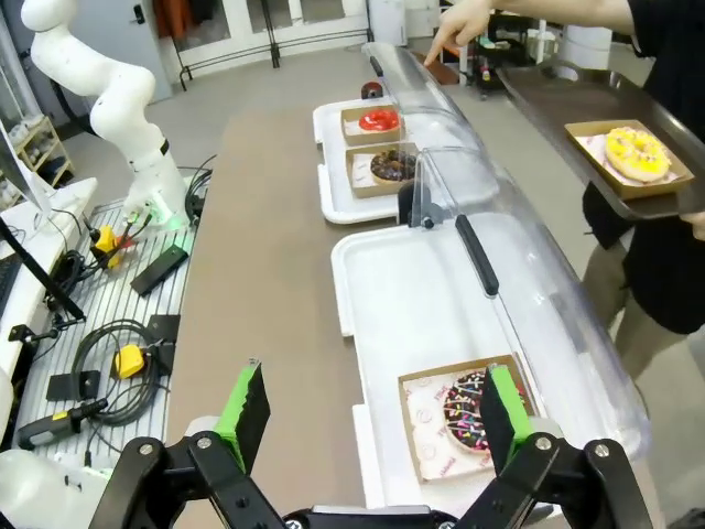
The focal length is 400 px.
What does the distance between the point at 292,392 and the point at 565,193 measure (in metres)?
2.04

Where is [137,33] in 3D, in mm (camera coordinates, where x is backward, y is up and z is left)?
(-2938, 2311, 2083)

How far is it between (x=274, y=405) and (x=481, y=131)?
2451mm

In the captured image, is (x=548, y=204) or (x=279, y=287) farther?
(x=548, y=204)

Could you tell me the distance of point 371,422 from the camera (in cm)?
43.4

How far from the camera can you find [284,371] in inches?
20.04

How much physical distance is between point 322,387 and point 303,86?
315.3 cm

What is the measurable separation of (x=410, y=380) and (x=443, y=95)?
1.573 feet

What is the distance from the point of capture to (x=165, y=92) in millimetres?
3451

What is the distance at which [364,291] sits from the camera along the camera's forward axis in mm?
571

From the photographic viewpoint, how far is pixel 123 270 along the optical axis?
35.08 inches

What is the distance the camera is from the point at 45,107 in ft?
10.27

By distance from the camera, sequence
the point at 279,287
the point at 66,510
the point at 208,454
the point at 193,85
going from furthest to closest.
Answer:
the point at 193,85
the point at 279,287
the point at 66,510
the point at 208,454

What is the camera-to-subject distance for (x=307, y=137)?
900 millimetres

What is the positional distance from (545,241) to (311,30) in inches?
161.09

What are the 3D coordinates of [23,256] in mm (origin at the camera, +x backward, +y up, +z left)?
(-544, 32, 597)

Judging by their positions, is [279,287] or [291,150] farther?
[291,150]

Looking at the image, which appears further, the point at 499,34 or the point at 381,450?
the point at 499,34

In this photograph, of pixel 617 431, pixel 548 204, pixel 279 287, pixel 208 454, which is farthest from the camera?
pixel 548 204

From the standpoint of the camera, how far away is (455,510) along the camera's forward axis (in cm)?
35.8

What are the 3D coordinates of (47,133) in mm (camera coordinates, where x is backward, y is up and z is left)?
(-2686, 1266, 2765)

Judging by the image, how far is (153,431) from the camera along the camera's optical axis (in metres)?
0.61

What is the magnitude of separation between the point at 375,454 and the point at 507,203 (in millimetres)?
319
